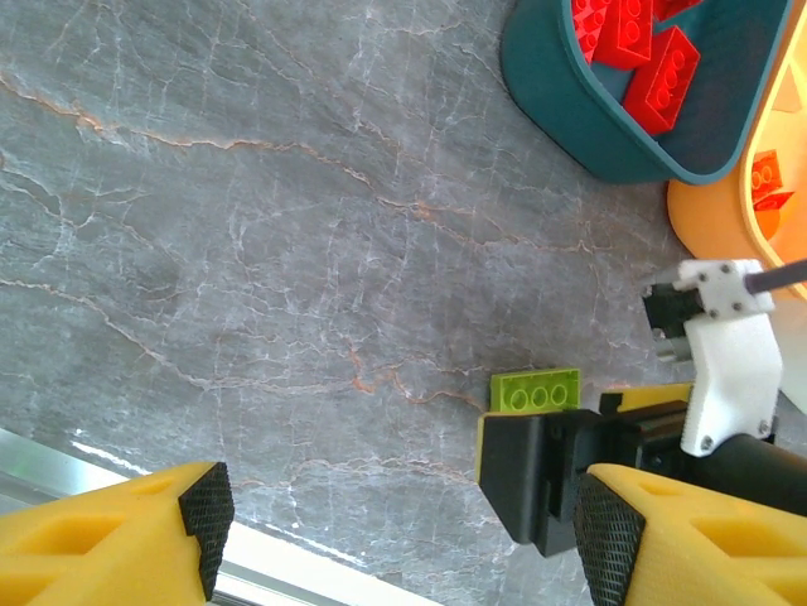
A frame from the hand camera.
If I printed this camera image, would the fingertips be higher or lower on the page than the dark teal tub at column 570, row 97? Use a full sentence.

The fingertips are lower in the camera image.

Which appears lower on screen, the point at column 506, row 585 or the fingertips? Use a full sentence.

The point at column 506, row 585 is lower in the picture.

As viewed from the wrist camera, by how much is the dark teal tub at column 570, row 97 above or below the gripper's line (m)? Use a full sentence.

The up/down move of the end effector in its own frame that lines it up with the dark teal tub is 0.056 metres up.

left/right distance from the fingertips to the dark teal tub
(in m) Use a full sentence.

Seen from the wrist camera, the dark teal tub is offset from the fingertips by 0.088 metres to the right.

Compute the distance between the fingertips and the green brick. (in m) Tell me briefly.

The green brick lies roughly 0.225 metres from the fingertips.

